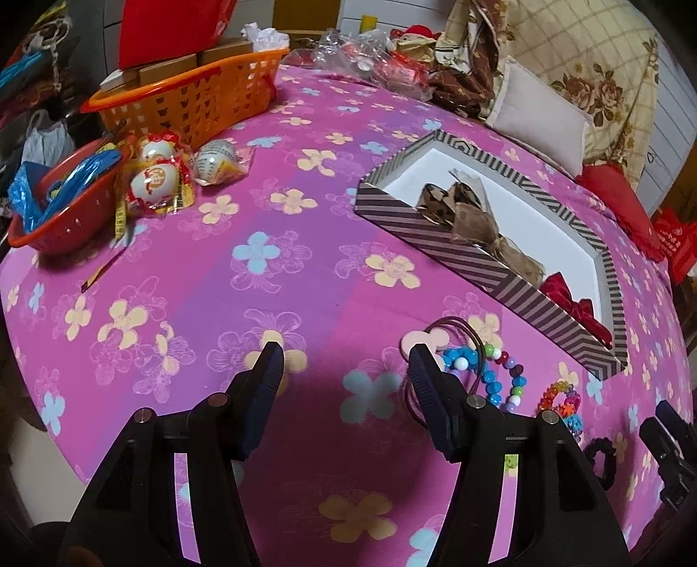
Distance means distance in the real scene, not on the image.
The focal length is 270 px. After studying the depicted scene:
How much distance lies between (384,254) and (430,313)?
64mm

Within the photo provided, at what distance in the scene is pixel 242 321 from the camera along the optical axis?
6.73 inches

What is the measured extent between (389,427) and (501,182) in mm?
365

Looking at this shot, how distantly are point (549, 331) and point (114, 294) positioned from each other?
0.38 m

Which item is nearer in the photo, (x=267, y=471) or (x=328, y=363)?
(x=267, y=471)

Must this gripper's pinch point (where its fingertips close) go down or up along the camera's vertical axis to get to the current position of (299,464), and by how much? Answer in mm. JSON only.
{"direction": "down", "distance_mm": 66}

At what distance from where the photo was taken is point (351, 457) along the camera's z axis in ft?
0.43

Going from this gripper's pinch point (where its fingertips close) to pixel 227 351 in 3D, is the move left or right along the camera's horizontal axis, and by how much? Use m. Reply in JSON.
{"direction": "left", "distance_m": 0.075}

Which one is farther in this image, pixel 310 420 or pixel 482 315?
pixel 482 315

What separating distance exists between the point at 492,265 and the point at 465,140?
15.23 inches

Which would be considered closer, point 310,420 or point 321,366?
point 310,420

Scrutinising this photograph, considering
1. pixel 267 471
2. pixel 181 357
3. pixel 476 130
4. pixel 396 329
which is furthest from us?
pixel 476 130

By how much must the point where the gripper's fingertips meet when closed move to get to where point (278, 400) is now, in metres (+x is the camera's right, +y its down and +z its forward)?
(-0.039, 0.033, 0.015)

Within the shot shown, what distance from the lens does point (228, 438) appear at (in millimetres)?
63

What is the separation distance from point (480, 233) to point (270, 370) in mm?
175

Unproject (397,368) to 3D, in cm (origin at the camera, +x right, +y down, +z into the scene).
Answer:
(3.5, 5.4, 16.8)

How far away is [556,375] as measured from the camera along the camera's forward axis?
0.18 m

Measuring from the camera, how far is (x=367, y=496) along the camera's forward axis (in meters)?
0.12

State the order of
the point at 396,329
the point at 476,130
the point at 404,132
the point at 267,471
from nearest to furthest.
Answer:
the point at 267,471, the point at 396,329, the point at 404,132, the point at 476,130

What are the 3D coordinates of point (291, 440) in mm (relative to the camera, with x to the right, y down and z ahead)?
(-30, 88, 133)

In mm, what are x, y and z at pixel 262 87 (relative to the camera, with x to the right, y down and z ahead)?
(-133, -321, 335)

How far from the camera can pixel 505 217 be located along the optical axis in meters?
0.29

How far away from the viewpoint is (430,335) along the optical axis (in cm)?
17.5

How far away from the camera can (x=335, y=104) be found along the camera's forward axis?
43.6cm

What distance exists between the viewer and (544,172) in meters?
0.44

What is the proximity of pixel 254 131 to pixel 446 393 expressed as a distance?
1.308ft

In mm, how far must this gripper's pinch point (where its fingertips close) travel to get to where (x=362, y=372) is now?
40
